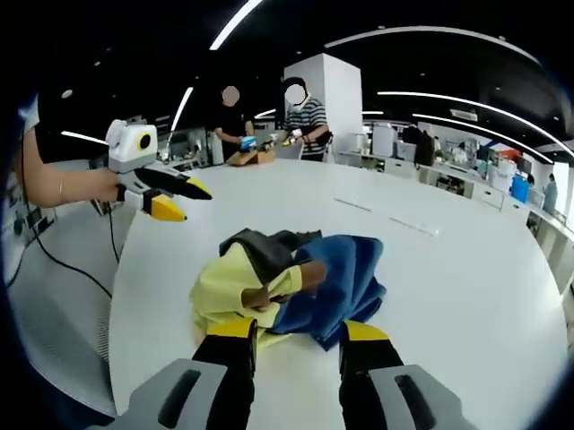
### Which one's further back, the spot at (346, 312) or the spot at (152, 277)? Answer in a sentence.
Comparing the spot at (152, 277) and the spot at (346, 312), the more distant object is the spot at (152, 277).

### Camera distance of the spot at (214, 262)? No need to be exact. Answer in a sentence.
The distance from the camera to the spot at (214, 262) comes out to 152 mm.

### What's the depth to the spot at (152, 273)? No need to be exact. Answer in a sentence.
The spot at (152, 273) appears at a camera distance of 258 mm.

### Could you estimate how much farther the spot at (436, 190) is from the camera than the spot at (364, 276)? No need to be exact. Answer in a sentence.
Depth-wise, the spot at (436, 190) exceeds the spot at (364, 276) by 479 mm.

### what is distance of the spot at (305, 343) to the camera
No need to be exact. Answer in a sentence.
The spot at (305, 343) lies at roughly 161 mm from the camera.

